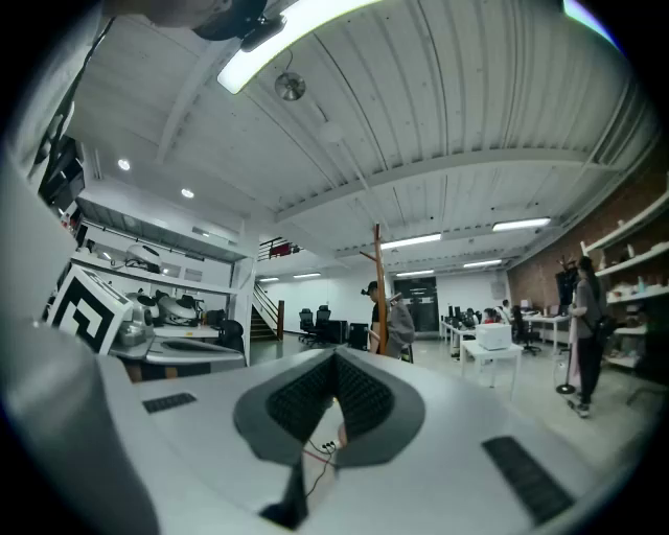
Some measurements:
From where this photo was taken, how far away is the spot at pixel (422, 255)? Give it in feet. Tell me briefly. It's 13.8 feet away.
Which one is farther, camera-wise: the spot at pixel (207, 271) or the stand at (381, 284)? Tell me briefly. The spot at pixel (207, 271) is deeper.
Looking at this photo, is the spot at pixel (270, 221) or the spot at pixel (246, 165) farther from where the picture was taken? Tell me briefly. The spot at pixel (270, 221) sits farther back.
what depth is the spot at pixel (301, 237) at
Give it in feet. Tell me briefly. It's about 10.3 feet away.
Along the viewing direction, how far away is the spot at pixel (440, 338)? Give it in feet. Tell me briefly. It's roughly 15.2 feet from the lens.
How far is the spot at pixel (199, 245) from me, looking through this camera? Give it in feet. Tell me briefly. Around 4.1 feet.
